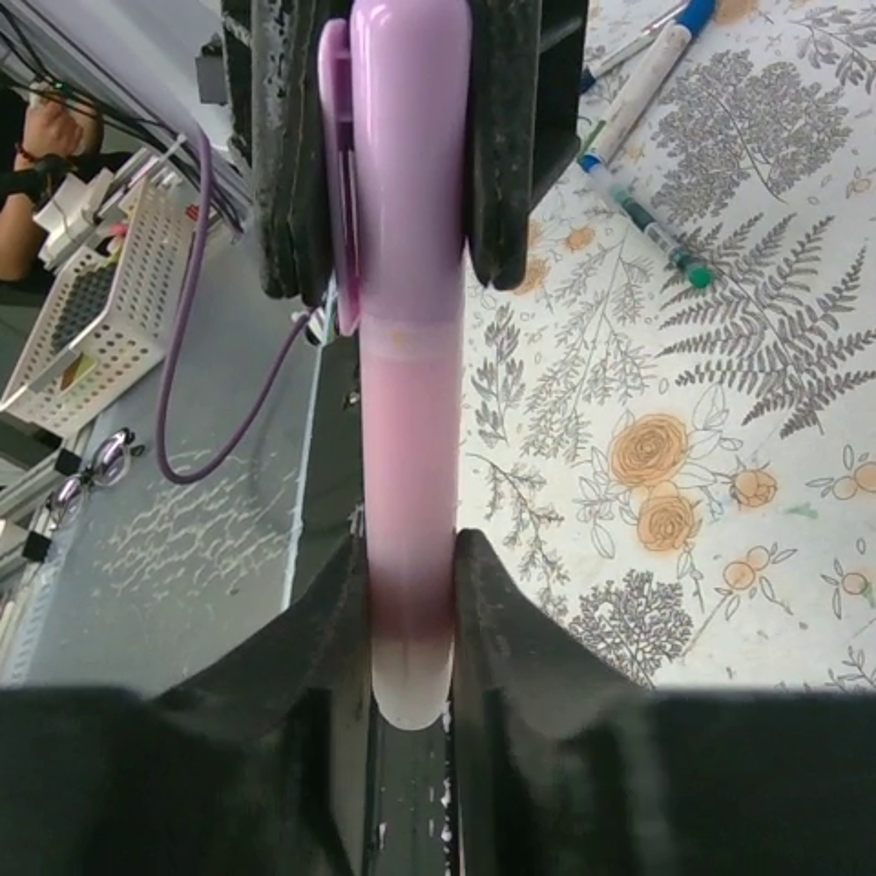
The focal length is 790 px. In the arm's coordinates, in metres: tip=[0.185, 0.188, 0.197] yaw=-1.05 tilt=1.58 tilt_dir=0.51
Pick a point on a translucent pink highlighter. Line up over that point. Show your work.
Translucent pink highlighter: pixel (389, 59)
Spot straight below the gripper: (783, 794)
Gap right in the picture: about 0.053 m (as if seen from straight overhead; perspective puts the point's pixel left of the landing spot)
Gap up in the picture: about 0.009 m
Picture right, in the arm's axes = (cos(yaw), sin(yaw)) = (cos(-1.05), sin(-1.05)) = (0.498, -0.867)
Picture up, in the arm's axes = (-sin(yaw), cos(yaw)) = (0.867, 0.498)
Move = gap right * picture right + gap up * picture up = 0.053 * (0.498, -0.867) + 0.009 * (0.867, 0.498) = (0.034, -0.041) m
Target = tip + move = (0.185, 0.188) + (0.034, -0.041) = (0.219, 0.147) m
Length of the move = sqrt(0.034^2 + (-0.041)^2) = 0.053 m
Lined up before the move (within 0.02 m)? 0.053 >= 0.02, so no
